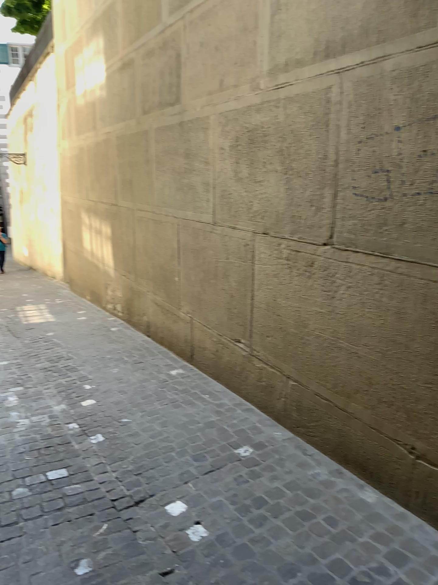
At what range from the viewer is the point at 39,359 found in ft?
16.4

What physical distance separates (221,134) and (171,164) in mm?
975

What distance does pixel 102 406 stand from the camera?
3789 millimetres

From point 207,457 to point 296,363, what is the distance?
795mm

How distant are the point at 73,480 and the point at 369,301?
193cm

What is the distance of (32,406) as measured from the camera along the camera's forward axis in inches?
151

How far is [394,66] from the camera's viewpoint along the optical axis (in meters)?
2.16

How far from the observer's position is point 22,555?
2205 mm

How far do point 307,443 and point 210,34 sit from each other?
118 inches

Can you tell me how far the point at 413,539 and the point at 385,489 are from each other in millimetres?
323

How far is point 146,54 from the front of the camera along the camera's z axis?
4.86 meters

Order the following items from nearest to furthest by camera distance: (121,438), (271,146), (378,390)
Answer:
(378,390)
(271,146)
(121,438)

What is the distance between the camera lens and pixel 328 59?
2529mm

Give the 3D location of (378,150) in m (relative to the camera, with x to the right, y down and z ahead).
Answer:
(0.75, -0.66, 2.30)

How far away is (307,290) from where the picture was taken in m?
2.88

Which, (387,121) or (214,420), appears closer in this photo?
(387,121)

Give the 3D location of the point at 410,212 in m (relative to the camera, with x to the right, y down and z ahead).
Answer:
(0.85, -0.35, 2.17)

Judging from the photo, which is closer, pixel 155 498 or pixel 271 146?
pixel 155 498

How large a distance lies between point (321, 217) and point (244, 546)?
1709mm

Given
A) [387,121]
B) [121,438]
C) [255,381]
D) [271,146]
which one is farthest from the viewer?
[255,381]

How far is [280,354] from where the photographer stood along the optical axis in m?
3.22

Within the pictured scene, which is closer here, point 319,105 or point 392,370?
point 392,370

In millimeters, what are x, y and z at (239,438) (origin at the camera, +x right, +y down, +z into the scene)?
(127, 958, 3152)
